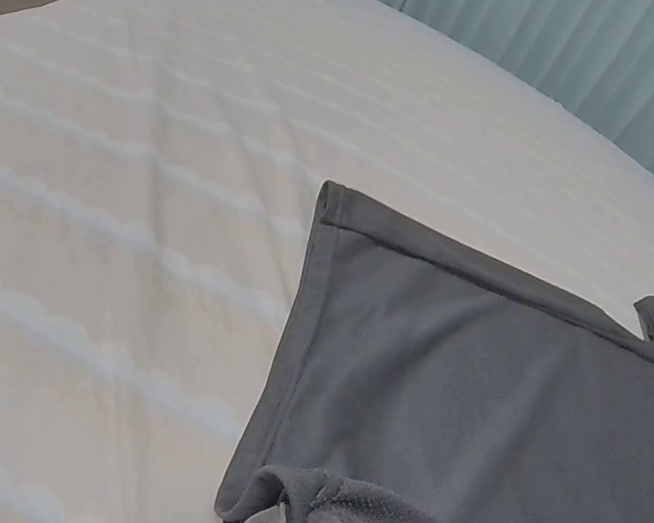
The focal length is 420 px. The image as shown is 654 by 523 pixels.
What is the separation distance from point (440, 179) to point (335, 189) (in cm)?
18.5

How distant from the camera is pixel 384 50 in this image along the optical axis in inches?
30.07

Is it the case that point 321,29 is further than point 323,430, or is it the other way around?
point 321,29

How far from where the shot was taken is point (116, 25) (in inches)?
17.90

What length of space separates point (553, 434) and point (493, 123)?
1.914 feet

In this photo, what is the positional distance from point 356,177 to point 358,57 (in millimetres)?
380

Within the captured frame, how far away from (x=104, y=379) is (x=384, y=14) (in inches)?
47.59

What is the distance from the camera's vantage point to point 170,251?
0.248 metres

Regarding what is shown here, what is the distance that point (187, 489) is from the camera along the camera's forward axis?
0.526ft

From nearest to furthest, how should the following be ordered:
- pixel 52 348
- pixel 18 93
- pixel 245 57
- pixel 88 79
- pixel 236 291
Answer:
pixel 52 348 → pixel 236 291 → pixel 18 93 → pixel 88 79 → pixel 245 57

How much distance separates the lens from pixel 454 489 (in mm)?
204

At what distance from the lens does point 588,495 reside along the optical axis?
238 millimetres

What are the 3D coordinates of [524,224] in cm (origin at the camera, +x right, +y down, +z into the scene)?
(23.2, -4.7, 47.1)

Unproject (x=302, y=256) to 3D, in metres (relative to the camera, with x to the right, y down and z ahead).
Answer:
(-0.017, -0.004, 0.289)

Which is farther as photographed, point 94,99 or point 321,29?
point 321,29

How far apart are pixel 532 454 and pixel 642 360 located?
0.783 feet

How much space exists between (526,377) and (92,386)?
0.935 feet

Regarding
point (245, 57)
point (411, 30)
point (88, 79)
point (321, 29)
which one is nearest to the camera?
point (88, 79)

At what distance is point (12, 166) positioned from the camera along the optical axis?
24.3 centimetres

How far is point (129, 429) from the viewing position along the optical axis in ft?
0.549

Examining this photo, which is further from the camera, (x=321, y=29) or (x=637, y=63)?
(x=637, y=63)

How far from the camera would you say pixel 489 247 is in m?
0.400

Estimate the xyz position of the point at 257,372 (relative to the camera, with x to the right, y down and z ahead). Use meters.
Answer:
(-0.037, 0.059, 0.215)
